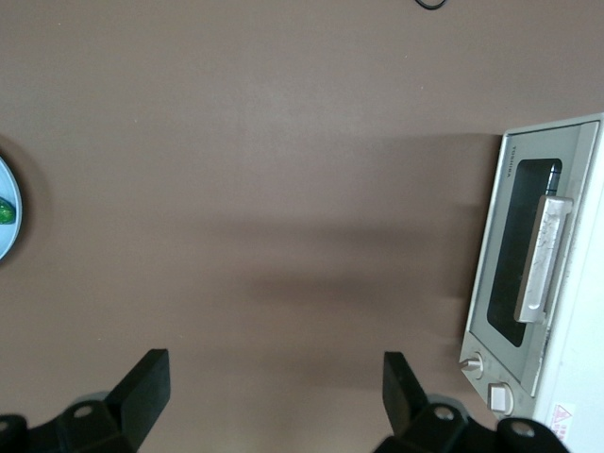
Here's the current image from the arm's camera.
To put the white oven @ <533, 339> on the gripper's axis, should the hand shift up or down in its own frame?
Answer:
down
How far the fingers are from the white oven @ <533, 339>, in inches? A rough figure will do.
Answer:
14 inches
